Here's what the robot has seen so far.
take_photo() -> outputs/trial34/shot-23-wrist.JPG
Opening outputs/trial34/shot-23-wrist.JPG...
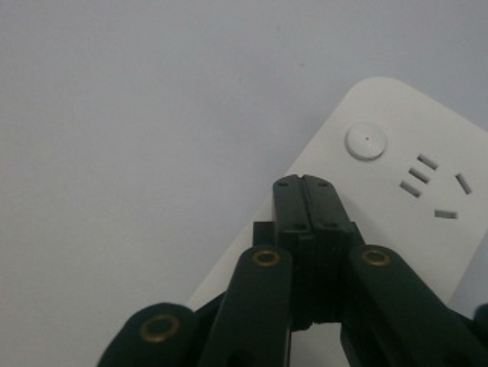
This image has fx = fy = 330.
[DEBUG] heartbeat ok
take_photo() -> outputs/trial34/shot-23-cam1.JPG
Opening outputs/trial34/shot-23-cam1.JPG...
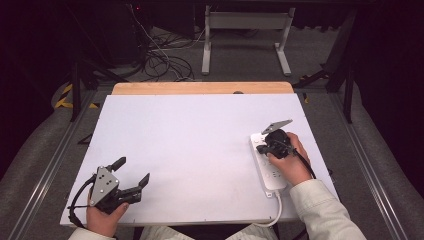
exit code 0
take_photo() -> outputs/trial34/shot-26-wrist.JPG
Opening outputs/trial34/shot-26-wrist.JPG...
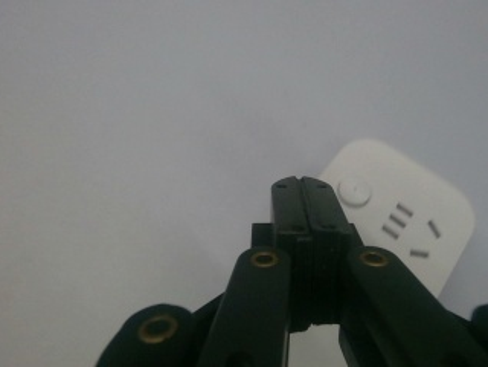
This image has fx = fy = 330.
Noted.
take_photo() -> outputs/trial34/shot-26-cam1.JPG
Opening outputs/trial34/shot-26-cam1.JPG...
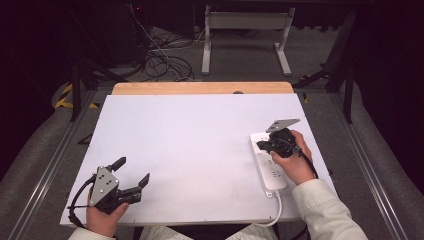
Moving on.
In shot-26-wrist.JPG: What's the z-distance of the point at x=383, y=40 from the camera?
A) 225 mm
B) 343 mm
A) 225 mm
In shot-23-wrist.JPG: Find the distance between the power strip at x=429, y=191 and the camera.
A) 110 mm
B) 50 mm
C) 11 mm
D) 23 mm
A) 110 mm
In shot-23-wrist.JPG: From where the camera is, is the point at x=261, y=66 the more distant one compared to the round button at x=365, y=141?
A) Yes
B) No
A) Yes
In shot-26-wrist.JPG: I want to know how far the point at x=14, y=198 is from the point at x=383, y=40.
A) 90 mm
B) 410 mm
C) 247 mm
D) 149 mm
C) 247 mm
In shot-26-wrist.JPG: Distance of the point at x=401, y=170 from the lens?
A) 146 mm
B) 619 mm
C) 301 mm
A) 146 mm
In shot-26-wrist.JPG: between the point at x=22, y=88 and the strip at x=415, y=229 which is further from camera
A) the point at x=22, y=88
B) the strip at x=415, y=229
A) the point at x=22, y=88
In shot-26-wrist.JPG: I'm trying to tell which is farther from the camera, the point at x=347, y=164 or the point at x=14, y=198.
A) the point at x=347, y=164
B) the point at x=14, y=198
B) the point at x=14, y=198
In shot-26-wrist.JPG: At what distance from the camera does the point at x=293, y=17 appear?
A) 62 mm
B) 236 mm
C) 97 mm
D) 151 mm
B) 236 mm
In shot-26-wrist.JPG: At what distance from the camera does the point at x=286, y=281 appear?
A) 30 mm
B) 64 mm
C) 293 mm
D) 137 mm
B) 64 mm
